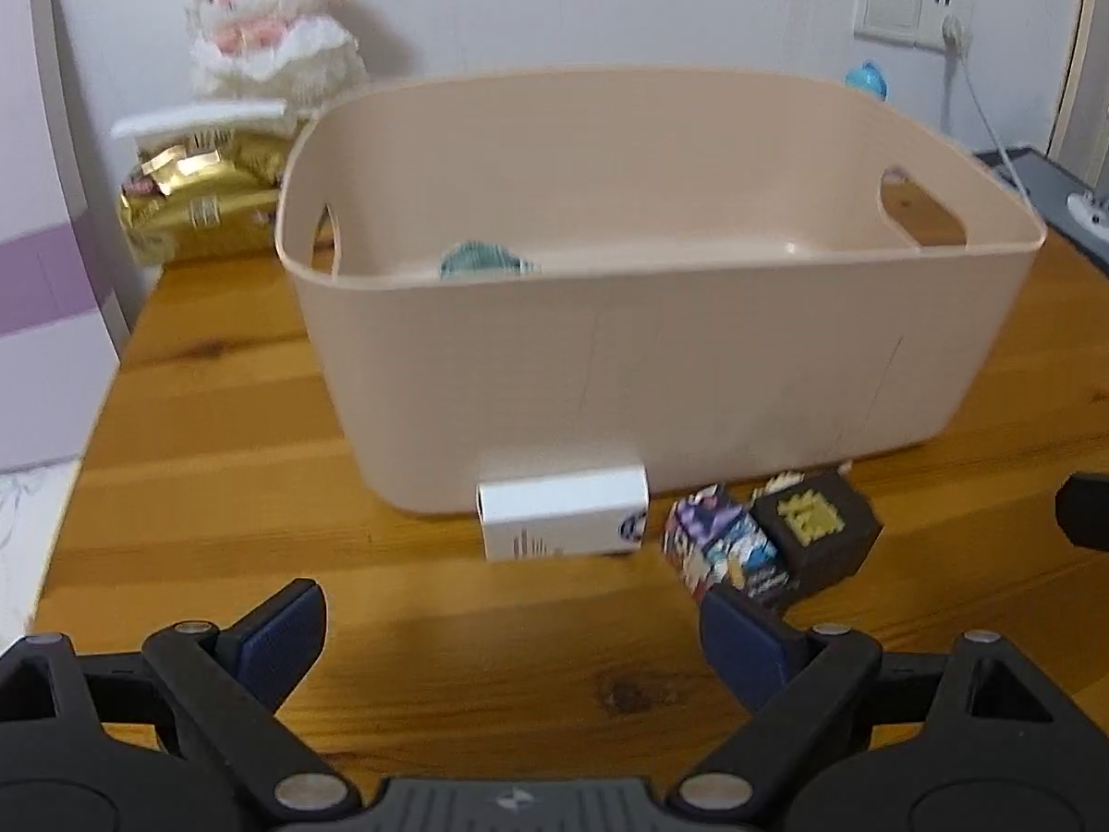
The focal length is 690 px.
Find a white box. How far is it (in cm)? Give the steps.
Pixel: (560, 512)
Opposite edges: (480, 525), (646, 507)
Apparent size = sqrt((646 - 480)**2 + (525 - 507)**2) = 167 px
Physical size ~ 5.6 cm
Distance from the camera = focal length * physical size / apparent size = 690 * 5.6 / 167 = 23.1 cm
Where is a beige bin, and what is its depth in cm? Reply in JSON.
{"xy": [662, 378], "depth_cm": 20.6}
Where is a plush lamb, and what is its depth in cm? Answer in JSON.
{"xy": [277, 13], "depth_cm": 41.2}
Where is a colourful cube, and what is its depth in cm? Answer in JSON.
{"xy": [722, 549], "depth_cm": 22.2}
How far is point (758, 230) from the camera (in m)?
0.386
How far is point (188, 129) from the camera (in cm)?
37.8
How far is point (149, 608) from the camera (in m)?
0.235
